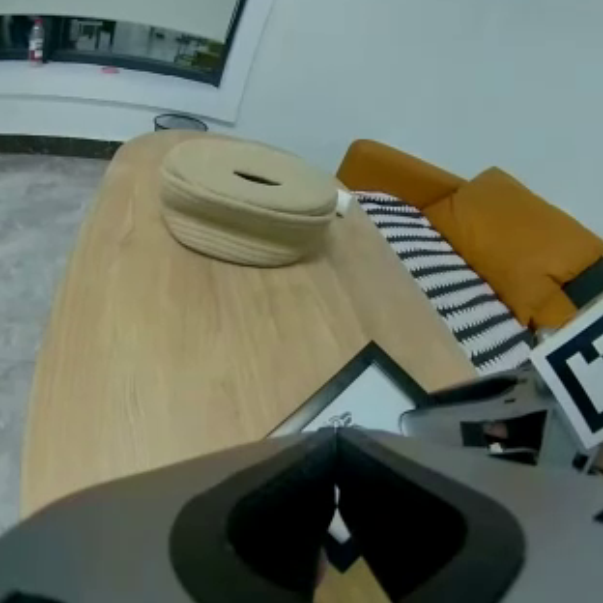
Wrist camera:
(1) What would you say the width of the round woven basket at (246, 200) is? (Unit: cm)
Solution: 20 cm.
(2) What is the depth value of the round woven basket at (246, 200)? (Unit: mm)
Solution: 299 mm.
